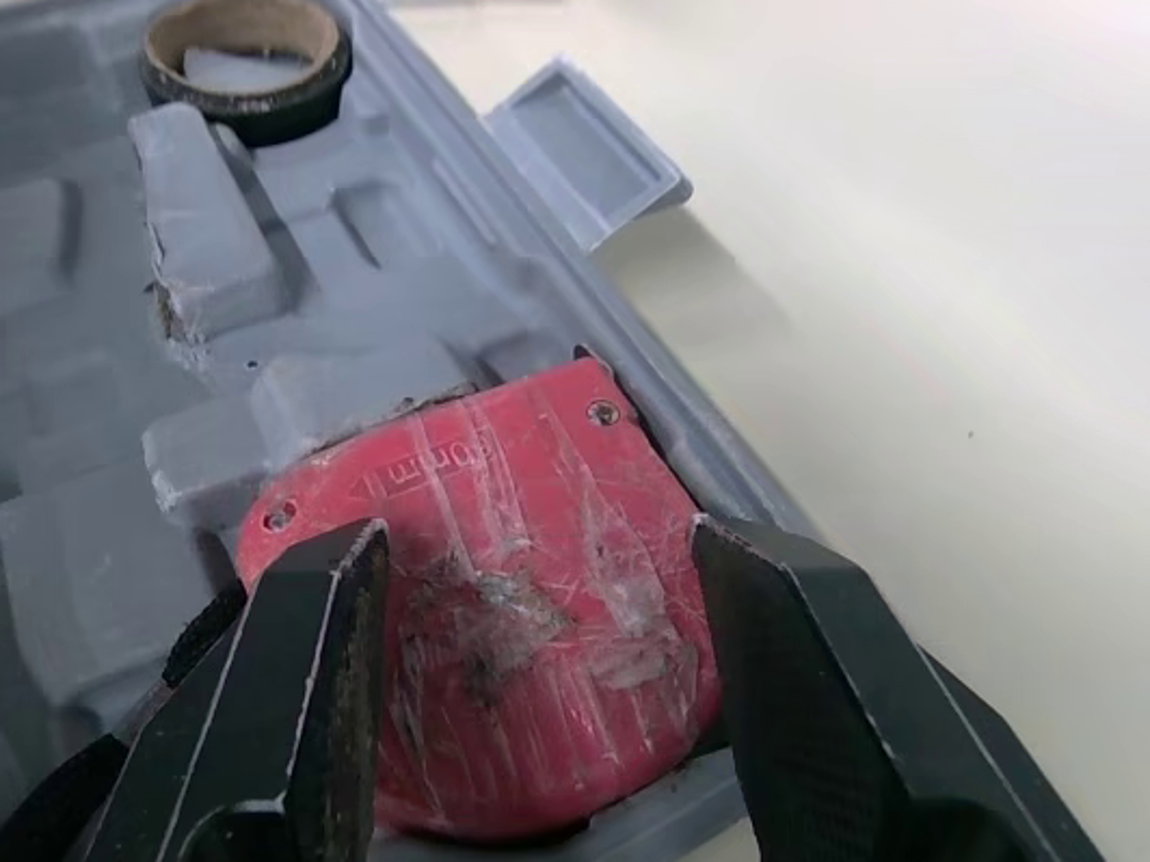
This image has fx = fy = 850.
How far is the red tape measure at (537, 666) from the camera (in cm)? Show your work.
Real size ≈ 5.5 cm
Edge pixels: (399, 417), (613, 802)
Apparent size = √((613 − 399)² + (802 − 417)²) = 440 px
Distance from the camera = focal length × real size / apparent size = 850 × 5.5 / 440 = 10.6 cm
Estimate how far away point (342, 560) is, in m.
0.092
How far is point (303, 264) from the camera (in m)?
0.143
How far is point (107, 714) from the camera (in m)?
0.102
